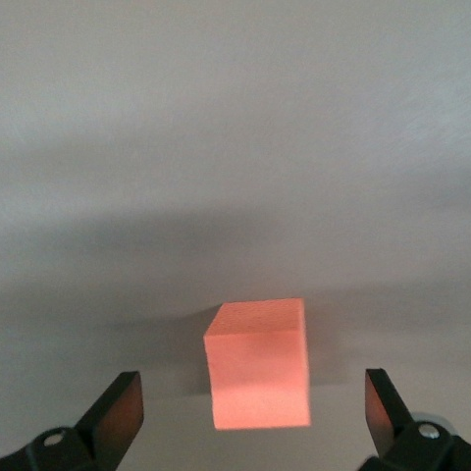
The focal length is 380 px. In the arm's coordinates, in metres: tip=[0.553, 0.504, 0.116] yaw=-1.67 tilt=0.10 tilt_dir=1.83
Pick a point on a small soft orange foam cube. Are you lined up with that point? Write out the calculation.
Small soft orange foam cube: pixel (255, 343)
Spot straight below the gripper: (267, 329)
Gap right in the picture ~ -0.006 m
Gap up in the picture ~ -0.007 m
Picture right, in the arm's axes = (cos(yaw), sin(yaw)) = (cos(-1.67), sin(-1.67)) = (-0.099, -0.995)
Picture up, in the arm's axes = (-sin(yaw), cos(yaw)) = (0.995, -0.099)
Move = gap right * picture right + gap up * picture up = -0.006 * (-0.099, -0.995) + (-0.007) * (0.995, -0.099) = (-0.006, 0.007) m
New position = tip + move = (0.553, 0.504) + (-0.006, 0.007) = (0.547, 0.511) m
Length of the move = sqrt((-0.006)**2 + 0.007**2) = 0.009 m
Lined up (within 0.02 m)? 0.009 < 0.02, so yes
